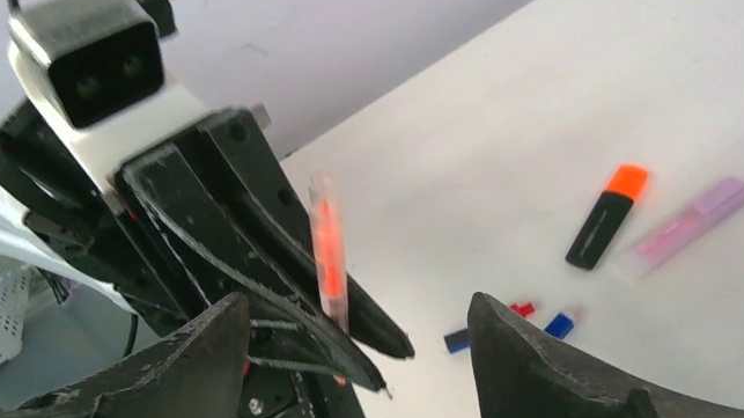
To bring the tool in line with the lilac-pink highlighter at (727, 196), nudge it right.
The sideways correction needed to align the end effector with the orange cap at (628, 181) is 9 in right.
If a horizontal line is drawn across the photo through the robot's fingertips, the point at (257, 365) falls below it.
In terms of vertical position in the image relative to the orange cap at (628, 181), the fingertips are further down.
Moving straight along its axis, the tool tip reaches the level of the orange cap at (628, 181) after 9 in.
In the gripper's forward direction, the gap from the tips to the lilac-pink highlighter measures 8 in.
